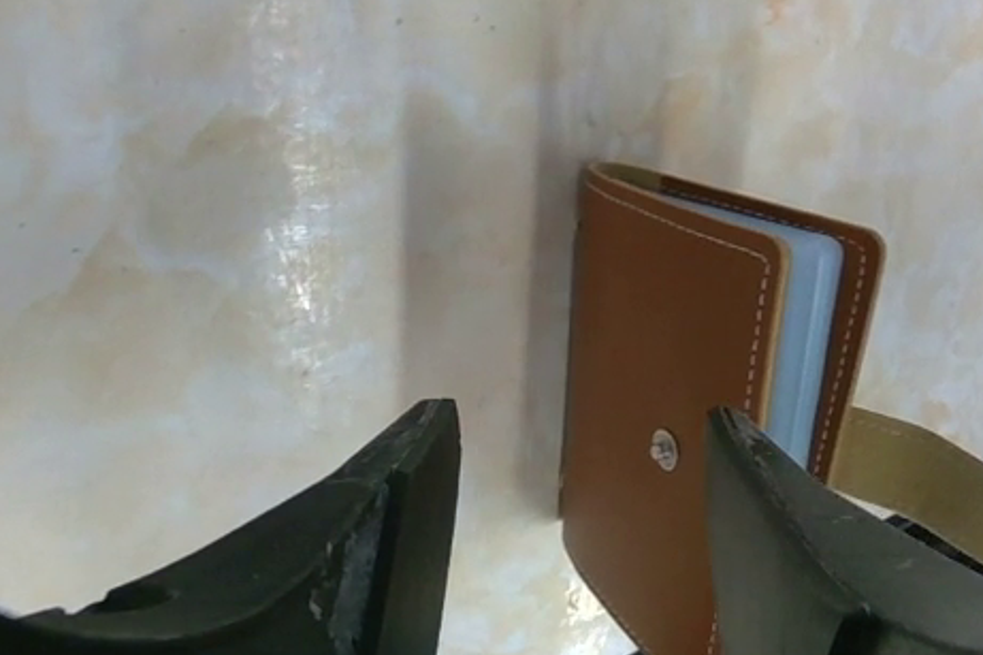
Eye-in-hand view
Query: How much left-right adjustment before the fingers are lined up with the card holder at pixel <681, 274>?
Result: right 0.022 meters
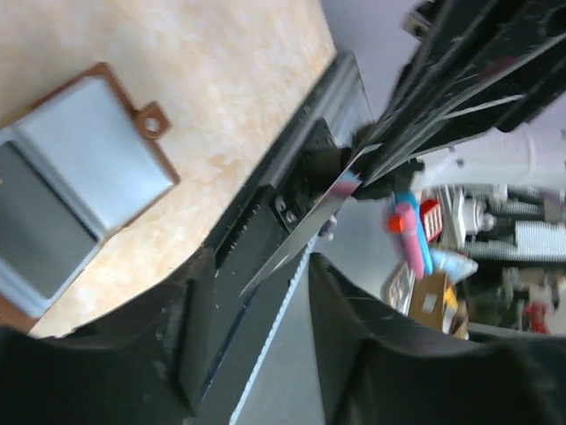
Query: How much left-right adjustment before the fingers are lined up with the grey credit card at pixel <0, 199>?
Result: left 0.148 meters
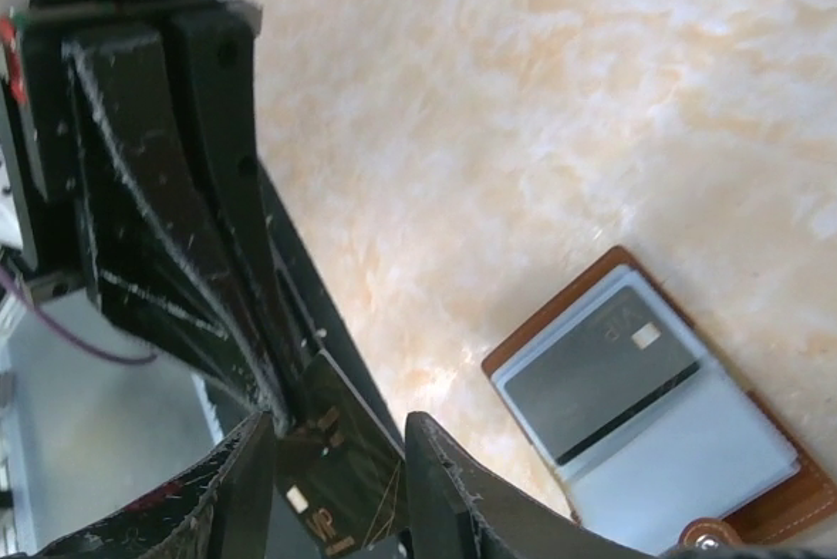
Query: How much left-right adjustment before the fingers are lined up with the grey credit card?
Result: right 0.135 meters
